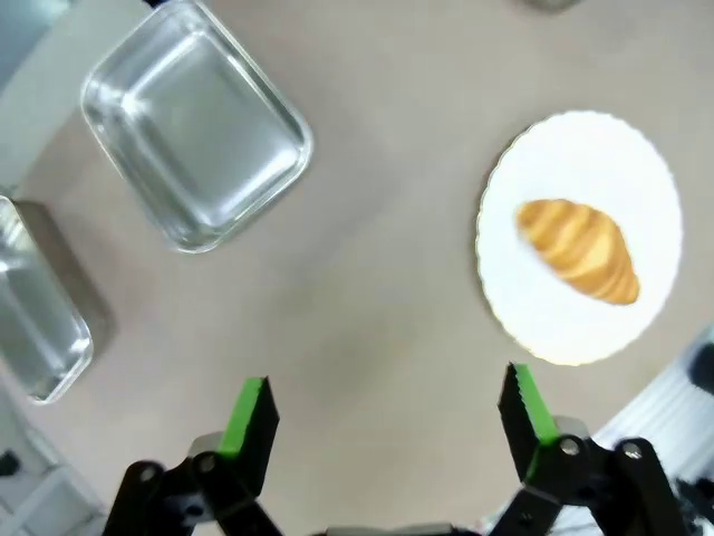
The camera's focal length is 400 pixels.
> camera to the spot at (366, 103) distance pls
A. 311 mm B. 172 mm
A.
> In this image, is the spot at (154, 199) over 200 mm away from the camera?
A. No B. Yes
B.
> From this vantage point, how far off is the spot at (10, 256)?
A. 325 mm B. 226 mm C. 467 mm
A.
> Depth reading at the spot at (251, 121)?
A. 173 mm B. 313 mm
B.
